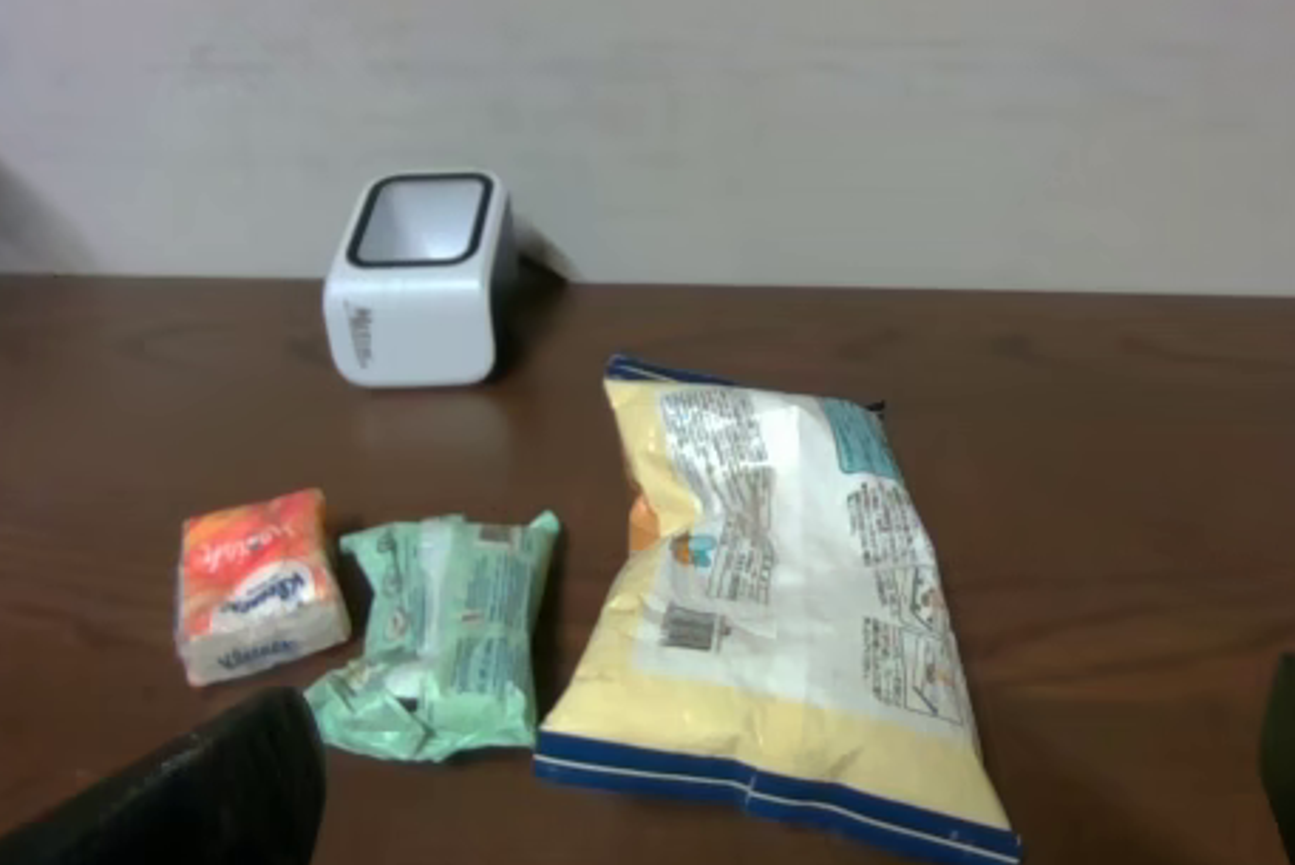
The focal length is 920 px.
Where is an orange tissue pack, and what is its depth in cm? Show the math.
Pixel: (256, 588)
Edges: (178, 604), (333, 571)
Size in the image = sqrt((333 - 178)^2 + (604 - 571)^2) = 158 px
Physical size: about 5.3 cm
Depth = focal length * physical size / size in the image = 920 * 5.3 / 158 = 30.9 cm
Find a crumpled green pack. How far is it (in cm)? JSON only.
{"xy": [440, 633], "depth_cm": 29.7}
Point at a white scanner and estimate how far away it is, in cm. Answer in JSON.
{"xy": [417, 276], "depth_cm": 47.7}
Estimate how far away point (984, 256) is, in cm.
59.4
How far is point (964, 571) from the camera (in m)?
0.36
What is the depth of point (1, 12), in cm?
56.7
